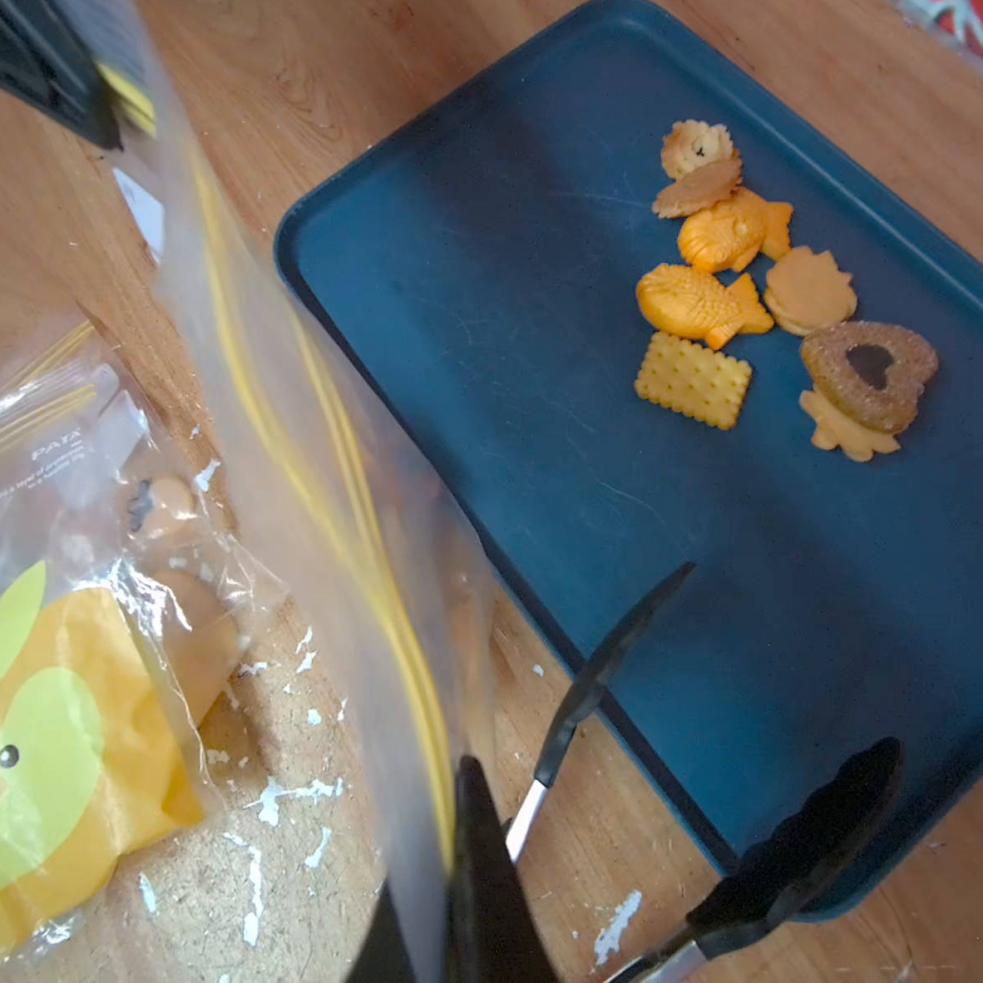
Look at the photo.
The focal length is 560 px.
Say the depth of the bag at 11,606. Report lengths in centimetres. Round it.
23 centimeters.
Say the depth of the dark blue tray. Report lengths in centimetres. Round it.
24 centimeters.
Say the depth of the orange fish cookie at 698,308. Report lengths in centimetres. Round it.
26 centimeters.
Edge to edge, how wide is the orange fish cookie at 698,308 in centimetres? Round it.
3 centimeters.
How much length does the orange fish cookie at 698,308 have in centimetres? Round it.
7 centimeters.
